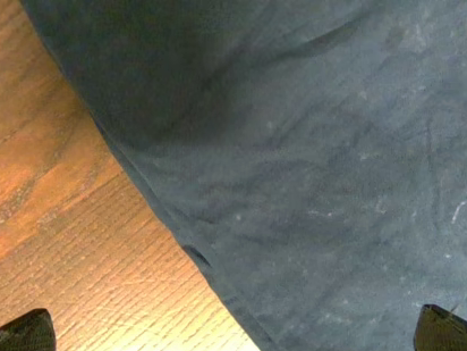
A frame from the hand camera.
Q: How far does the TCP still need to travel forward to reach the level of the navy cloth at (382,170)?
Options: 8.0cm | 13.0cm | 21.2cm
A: 13.0cm
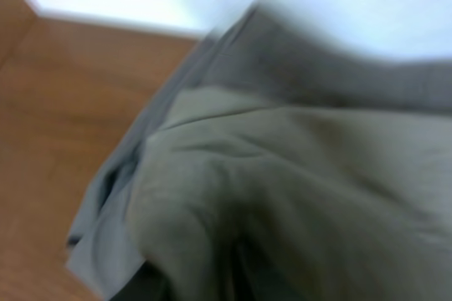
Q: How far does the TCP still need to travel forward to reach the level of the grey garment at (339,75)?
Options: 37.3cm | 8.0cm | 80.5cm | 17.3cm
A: 17.3cm
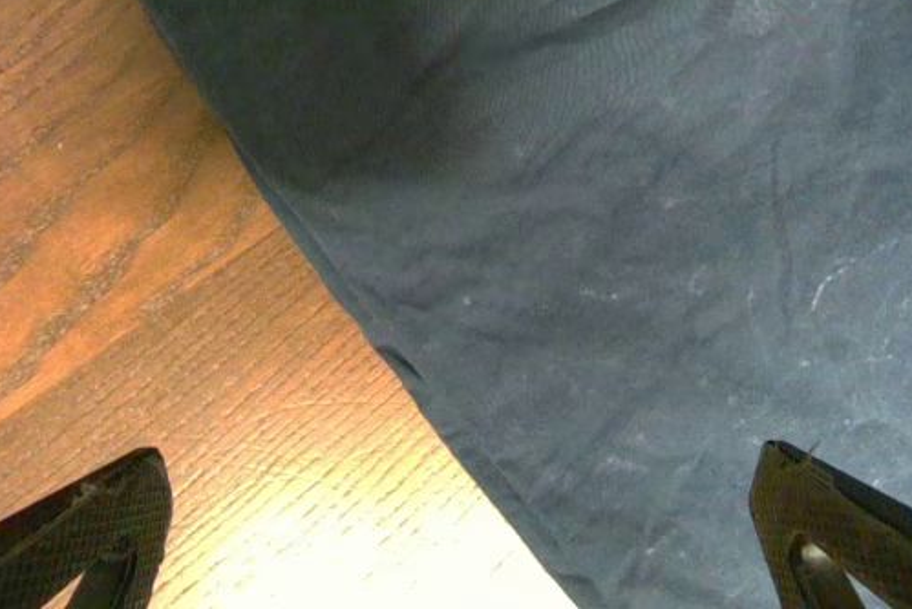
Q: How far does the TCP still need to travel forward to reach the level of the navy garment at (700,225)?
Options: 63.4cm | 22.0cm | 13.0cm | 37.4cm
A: 13.0cm
